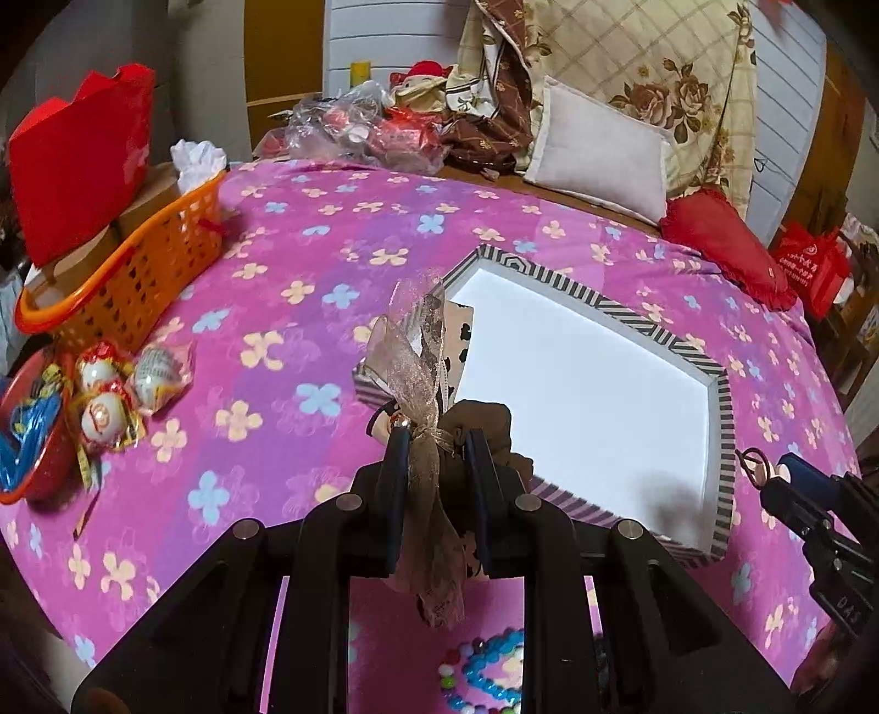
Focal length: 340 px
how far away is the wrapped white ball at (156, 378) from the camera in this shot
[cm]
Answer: That's 21.8 centimeters.
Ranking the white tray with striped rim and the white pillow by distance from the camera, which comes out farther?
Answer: That would be the white pillow.
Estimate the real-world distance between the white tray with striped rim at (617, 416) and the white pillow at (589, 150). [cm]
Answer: ~75.3 centimeters
